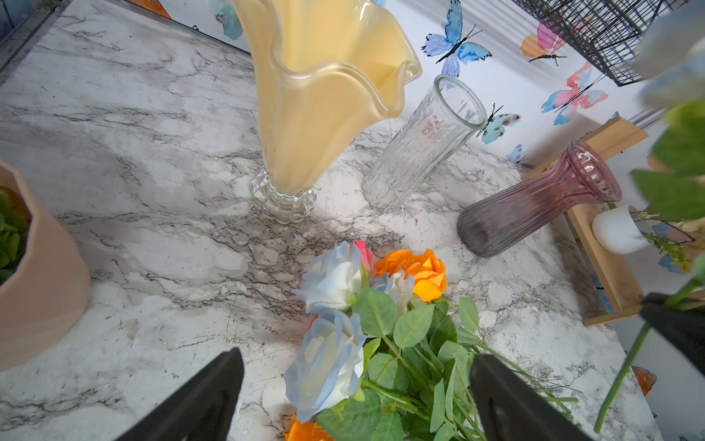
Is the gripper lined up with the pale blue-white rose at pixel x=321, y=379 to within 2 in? no
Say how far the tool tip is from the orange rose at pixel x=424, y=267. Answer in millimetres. about 212 mm
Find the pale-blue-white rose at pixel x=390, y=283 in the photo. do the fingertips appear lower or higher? lower
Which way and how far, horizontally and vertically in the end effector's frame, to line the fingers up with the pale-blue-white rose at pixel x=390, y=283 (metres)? right by 0.034 m; down by 0.071 m
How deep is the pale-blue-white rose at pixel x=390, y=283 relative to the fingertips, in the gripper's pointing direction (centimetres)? about 13.1 cm
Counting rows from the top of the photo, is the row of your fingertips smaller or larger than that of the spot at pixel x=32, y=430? smaller
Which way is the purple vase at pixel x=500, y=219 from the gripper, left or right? right
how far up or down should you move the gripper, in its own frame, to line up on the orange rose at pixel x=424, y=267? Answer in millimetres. down by 85 mm
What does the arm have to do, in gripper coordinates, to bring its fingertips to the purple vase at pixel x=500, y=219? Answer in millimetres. right by 240 mm; down by 89 mm; forward by 307 mm
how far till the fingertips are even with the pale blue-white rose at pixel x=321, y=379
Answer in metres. about 0.048 m
